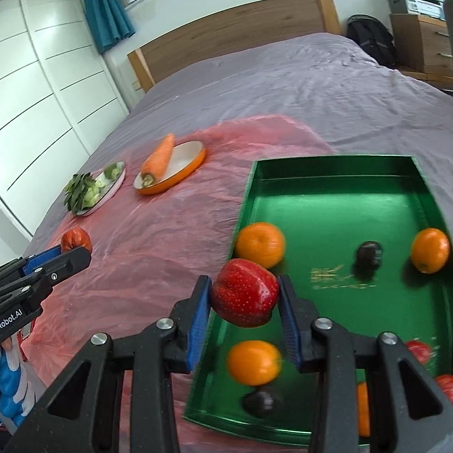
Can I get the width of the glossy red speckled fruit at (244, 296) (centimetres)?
3.1
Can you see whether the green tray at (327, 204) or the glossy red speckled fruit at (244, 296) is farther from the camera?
green tray
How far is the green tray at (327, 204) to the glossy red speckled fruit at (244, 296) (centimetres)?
19.1
